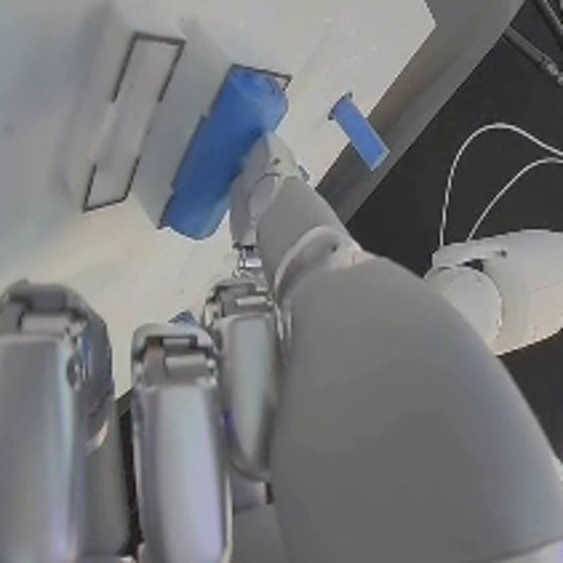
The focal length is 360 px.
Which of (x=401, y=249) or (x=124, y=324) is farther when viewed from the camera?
(x=401, y=249)

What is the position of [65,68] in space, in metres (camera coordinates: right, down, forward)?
(-0.060, -0.046, 0.082)

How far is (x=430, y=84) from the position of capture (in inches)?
16.93

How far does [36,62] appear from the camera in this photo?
0.074 meters

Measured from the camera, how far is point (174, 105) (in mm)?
110

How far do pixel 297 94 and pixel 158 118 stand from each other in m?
0.101

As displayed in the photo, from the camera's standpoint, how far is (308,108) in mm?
211

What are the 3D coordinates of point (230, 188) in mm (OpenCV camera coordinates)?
(-20, -29, 137)

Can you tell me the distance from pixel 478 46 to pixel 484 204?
0.319 m

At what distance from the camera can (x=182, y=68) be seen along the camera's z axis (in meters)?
0.101

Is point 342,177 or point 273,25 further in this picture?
point 342,177

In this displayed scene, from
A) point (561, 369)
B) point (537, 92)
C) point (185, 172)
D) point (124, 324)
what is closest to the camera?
point (185, 172)

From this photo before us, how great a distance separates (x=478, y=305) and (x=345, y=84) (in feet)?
0.735

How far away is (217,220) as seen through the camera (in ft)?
0.497

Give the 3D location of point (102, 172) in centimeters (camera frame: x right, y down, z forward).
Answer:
(-5.8, -2.8, 10.7)

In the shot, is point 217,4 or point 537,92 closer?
point 217,4

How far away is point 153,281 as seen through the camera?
0.229 metres

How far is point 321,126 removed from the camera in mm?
248

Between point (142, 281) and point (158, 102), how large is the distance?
0.129 meters

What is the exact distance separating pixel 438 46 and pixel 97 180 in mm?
361

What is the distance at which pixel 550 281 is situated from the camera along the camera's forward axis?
0.335 metres

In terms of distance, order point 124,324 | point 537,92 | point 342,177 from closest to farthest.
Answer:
1. point 124,324
2. point 342,177
3. point 537,92

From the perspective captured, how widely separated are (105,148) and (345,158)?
1.068 feet
